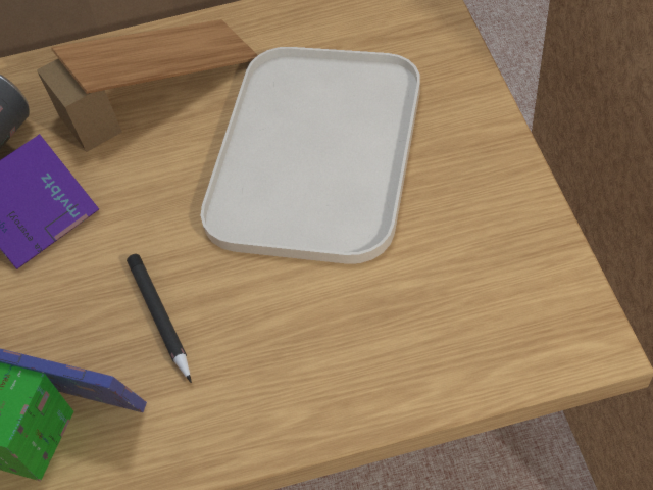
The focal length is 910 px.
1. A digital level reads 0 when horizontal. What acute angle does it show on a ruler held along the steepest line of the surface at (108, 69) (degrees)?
22°
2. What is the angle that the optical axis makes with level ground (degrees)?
55°
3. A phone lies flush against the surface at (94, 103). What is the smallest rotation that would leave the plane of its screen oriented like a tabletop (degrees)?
90°
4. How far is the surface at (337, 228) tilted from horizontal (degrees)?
0°
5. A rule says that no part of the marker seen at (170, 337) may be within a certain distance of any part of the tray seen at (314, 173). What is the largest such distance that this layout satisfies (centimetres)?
6.0 centimetres
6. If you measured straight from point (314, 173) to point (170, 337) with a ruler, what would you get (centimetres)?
20.6 centimetres
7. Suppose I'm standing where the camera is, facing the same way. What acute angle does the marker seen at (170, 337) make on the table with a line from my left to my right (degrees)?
63°
